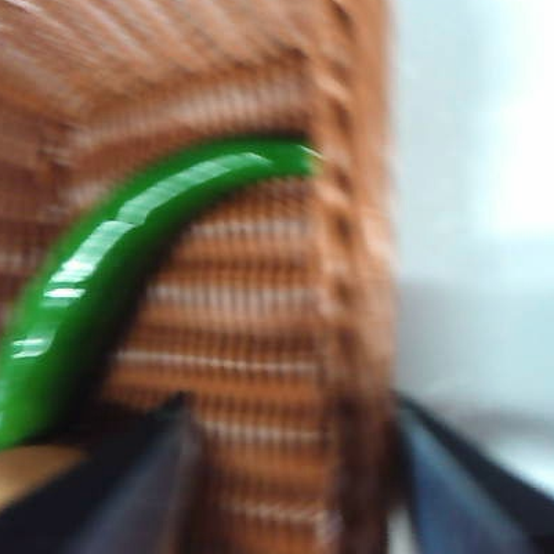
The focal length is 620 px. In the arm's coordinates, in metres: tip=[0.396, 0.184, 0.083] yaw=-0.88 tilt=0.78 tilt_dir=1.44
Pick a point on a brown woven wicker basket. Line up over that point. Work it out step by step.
Brown woven wicker basket: at (44, 75)
Where the gripper would land: (414, 404)
Error right in the picture ≈ -0.130 m
Error up in the picture ≈ 0.125 m
Picture right, in the arm's axes = (cos(yaw), sin(yaw)) = (cos(-0.88), sin(-0.88)) = (0.637, -0.771)
Picture up, in the arm's axes = (-sin(yaw), cos(yaw)) = (0.771, 0.637)
Move = error right × picture right + error up × picture up = -0.130 × (0.637, -0.771) + 0.125 × (0.771, 0.637) = (0.014, 0.180) m
Goal = tip + move = (0.396, 0.184) + (0.014, 0.180) = (0.410, 0.364) m
Length of the move = √(0.014² + 0.180²) = 0.181 m
Already lined up (within 0.02 m)? 0.181 ≥ 0.02, so no
